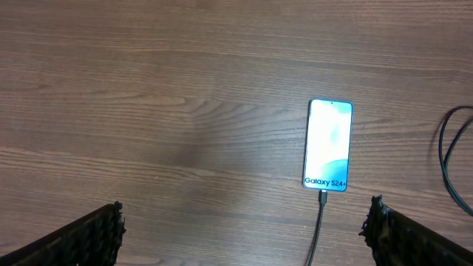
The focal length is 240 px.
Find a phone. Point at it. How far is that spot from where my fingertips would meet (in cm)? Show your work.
Where the fingertips would meet: at (234, 218), depth ≈ 9.5 cm
Phone: at (330, 113), depth ≈ 42.2 cm
Ahead = object depth - fingertip depth = 42.2 - 9.5 = 32.7 cm
Right of the fingertips ≈ 16.5 cm
Down from the fingertips ≈ -6.9 cm
Total distance = sqrt(ahead^2 + right^2 + down^2) = sqrt(32.7^2 + 16.5^2 + (-6.9)^2) = 37.3 cm
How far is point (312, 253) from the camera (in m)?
0.41
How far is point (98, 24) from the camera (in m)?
0.45
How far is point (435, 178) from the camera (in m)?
0.42
